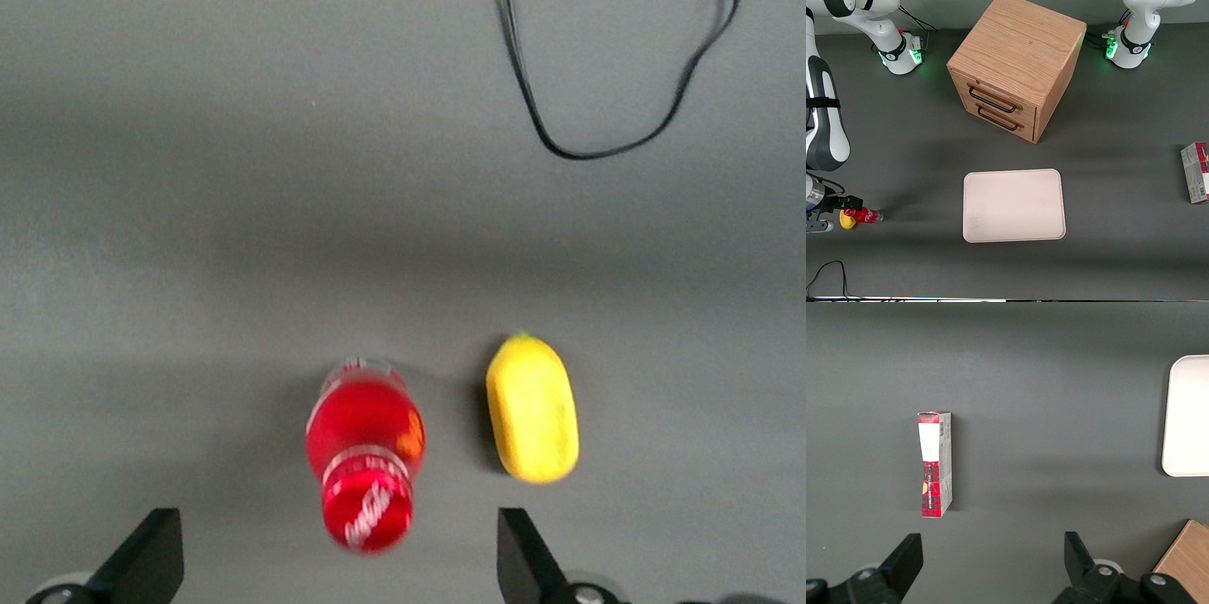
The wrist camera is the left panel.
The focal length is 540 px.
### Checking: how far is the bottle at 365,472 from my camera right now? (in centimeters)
16.2

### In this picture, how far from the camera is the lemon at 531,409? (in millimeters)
295

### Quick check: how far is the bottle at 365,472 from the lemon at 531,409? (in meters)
0.161

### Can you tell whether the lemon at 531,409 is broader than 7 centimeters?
No

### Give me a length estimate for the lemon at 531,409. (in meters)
0.087

